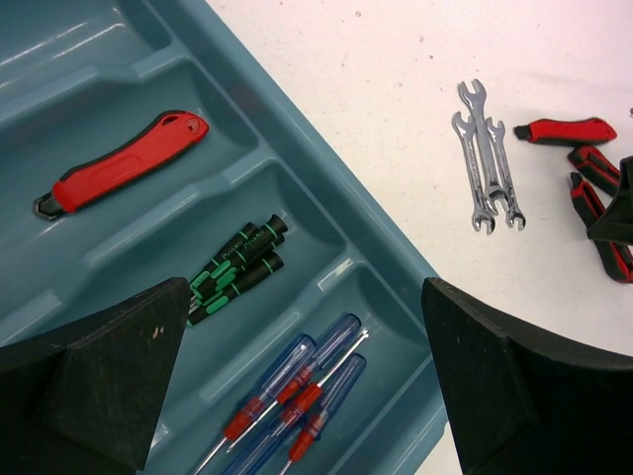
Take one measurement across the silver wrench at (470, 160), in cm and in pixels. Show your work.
Physical span ≈ 13.3 cm
Endpoints: (462, 119), (483, 222)
Apparent span = √((483 − 462)² + (222 − 119)²) = 105 px
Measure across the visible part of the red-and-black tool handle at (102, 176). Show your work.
Physical span ≈ 15.6 cm
Endpoints: (38, 215), (199, 117)
Apparent span = √((199 − 38)² + (215 − 117)²) = 188 px
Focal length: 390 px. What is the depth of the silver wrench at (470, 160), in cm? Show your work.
Depth = focal length × physical span / apparent span = 390 × 13.3 / 105 = 49.4 cm
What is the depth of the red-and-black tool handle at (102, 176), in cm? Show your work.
Depth = focal length × physical span / apparent span = 390 × 15.6 / 188 = 32.4 cm
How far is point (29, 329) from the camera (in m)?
0.256
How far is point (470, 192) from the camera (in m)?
0.462
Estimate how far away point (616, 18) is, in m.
0.635
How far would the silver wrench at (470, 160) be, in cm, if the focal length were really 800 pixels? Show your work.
Depth = focal length × physical span / apparent span = 800 × 13.3 / 105 = 101.3 cm
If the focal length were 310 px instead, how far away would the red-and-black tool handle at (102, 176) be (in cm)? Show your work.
Depth = focal length × physical span / apparent span = 310 × 15.6 / 188 = 25.7 cm
